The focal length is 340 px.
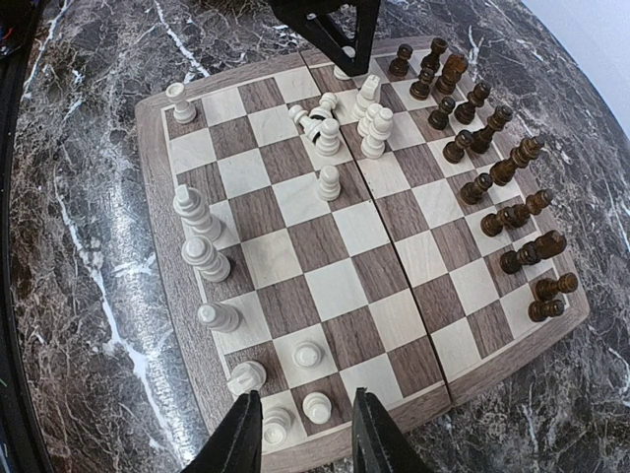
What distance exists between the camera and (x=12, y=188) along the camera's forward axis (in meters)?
0.236

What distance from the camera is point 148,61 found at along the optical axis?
0.282 metres

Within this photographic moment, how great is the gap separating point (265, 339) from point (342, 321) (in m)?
0.046

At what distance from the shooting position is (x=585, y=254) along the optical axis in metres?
0.238

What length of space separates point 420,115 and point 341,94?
0.064 metres

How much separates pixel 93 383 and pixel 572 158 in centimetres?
47.6

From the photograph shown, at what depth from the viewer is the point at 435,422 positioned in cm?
19.7

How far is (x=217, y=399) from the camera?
176mm

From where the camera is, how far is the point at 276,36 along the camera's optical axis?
295mm

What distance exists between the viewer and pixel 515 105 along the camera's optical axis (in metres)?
0.284

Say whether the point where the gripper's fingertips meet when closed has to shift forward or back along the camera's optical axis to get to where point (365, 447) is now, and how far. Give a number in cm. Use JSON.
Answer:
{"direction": "back", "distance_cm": 1.8}

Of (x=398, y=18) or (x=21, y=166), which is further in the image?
(x=398, y=18)

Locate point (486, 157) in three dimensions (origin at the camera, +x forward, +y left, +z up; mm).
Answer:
(232, -141, 62)

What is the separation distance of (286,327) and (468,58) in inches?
12.83

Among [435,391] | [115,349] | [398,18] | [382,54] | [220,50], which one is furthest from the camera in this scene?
[398,18]

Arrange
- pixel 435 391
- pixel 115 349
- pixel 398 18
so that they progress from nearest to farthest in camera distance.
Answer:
pixel 435 391, pixel 115 349, pixel 398 18

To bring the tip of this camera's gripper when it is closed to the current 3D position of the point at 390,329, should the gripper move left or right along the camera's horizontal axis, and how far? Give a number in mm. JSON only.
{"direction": "right", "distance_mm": 50}

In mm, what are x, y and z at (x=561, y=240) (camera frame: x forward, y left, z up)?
(173, -164, -2)

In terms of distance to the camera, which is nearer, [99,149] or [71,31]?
[99,149]

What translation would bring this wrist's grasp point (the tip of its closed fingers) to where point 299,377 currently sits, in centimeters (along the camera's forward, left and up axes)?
(8.8, 0.4, -2.8)

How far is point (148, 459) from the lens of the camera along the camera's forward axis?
18.0 centimetres

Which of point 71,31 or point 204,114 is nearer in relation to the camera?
point 204,114

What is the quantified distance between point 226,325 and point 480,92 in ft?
0.757

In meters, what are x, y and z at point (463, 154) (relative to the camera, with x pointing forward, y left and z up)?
(0.220, -0.113, 0.059)

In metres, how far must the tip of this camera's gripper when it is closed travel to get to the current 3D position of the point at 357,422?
0.017

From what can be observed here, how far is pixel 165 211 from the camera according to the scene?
209 mm
